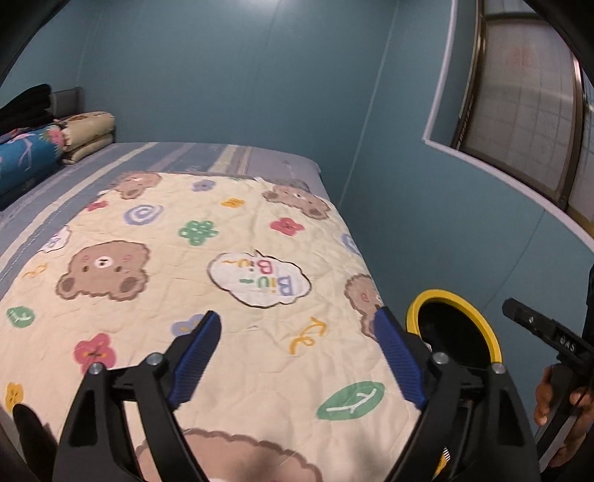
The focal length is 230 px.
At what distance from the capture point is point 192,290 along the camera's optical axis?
37.5cm

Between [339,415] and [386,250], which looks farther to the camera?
[386,250]

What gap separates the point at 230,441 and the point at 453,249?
809 millimetres

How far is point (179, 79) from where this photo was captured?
3.828 ft

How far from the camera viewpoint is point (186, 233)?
0.493m

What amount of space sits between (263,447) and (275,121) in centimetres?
175.1

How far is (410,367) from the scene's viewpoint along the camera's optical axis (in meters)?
0.073

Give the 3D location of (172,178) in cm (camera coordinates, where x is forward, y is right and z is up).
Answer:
(69.2, -44.1, 26.2)

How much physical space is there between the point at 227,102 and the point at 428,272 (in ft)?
5.418

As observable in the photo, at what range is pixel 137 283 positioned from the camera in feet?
1.143

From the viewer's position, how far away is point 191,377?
0.073 metres

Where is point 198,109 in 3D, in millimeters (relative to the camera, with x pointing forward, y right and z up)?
(1344, -732, 1070)

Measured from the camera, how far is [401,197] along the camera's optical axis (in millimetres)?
1019

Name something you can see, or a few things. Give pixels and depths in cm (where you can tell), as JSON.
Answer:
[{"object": "cream pillow", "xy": [89, 134]}, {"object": "cream bear quilt", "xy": [186, 260], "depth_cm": 42.8}, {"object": "teal wall", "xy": [408, 223], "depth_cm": 94.3}, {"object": "window", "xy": [520, 111]}]

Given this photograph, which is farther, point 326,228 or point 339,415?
point 326,228

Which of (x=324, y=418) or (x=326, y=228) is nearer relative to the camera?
(x=324, y=418)

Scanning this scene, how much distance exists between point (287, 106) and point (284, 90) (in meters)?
0.135

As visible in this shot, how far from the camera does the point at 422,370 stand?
0.067 m
